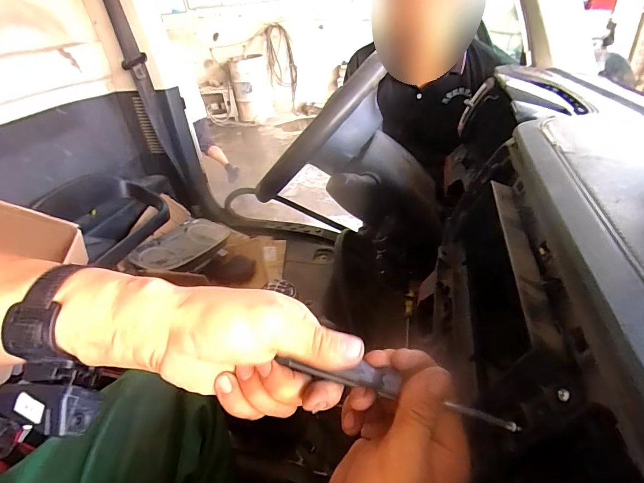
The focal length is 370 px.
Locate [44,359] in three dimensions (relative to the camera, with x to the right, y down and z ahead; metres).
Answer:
(-0.186, 0.079, 0.244)

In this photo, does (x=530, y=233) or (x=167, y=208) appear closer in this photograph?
(x=530, y=233)

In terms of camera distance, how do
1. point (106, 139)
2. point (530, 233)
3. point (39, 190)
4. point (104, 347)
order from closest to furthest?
point (104, 347) → point (530, 233) → point (39, 190) → point (106, 139)

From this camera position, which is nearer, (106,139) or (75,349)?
(75,349)

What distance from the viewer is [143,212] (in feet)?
3.45

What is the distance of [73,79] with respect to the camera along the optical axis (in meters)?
0.95

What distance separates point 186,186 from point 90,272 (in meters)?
0.99

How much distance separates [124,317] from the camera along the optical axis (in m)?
0.23

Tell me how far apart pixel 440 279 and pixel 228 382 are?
0.31 metres

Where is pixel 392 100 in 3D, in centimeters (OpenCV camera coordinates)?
(19.6, -39.4, 101.8)

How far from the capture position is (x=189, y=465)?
37.8 cm

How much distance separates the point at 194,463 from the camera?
0.38 meters

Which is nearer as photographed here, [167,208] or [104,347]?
[104,347]

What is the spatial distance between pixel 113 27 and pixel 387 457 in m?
1.13

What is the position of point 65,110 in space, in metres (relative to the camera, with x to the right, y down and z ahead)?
(-0.662, -0.339, 0.942)

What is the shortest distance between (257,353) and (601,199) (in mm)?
276

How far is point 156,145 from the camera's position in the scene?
1118 millimetres

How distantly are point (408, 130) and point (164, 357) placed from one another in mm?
942

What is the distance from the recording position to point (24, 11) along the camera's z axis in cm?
83.3

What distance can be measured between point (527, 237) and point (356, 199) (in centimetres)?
38.0

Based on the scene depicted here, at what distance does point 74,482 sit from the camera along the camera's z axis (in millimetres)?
369

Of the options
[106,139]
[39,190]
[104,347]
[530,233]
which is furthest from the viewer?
[106,139]

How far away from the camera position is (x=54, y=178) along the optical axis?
93.3 cm
